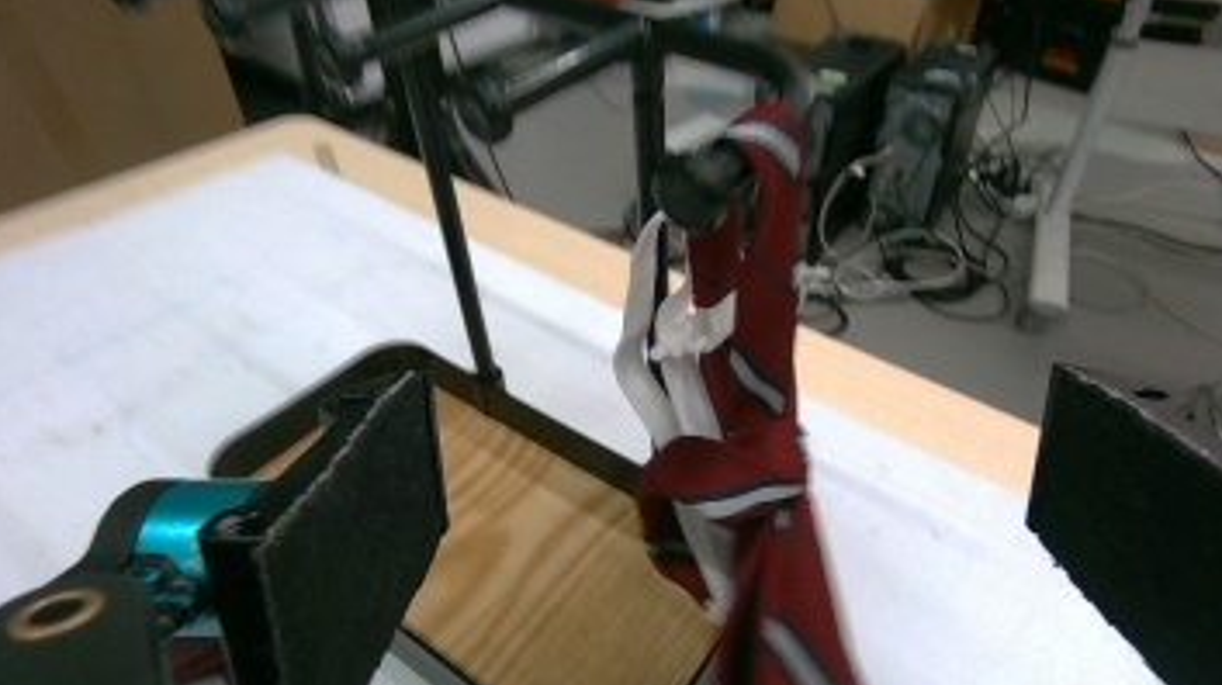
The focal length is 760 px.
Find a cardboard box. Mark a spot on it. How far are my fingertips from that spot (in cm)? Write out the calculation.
Where the fingertips would meet: pixel (717, 423), depth ≈ 11.2 cm
Cardboard box: pixel (908, 8), depth ≈ 207.0 cm
Forward = object depth − fingertip depth = 207.0 − 11.2 = 195.8 cm
Right of the fingertips ≈ 68.6 cm
Down from the fingertips ≈ -103.1 cm
Distance = √(forward² + right² + down²) = √(195.8² + 68.6² + (-103.1)²) = 231.7 cm
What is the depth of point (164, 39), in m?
1.606
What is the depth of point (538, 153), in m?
2.021
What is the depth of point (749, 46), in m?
0.149
